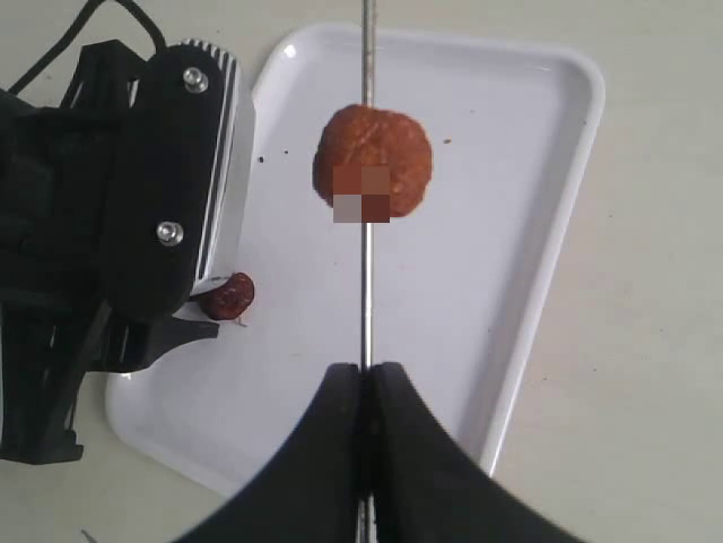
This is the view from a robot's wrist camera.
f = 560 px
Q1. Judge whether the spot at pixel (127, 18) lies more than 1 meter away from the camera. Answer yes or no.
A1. No.

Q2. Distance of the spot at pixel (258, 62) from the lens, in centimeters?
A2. 35.9 centimeters.

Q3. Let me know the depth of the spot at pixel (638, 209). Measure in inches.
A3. Roughly 10.0 inches from the viewpoint.

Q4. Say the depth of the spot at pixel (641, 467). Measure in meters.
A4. About 0.218 meters from the camera.

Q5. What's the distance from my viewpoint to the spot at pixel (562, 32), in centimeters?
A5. 30.1 centimeters or so.

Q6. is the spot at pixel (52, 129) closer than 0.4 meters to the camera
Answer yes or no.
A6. Yes.

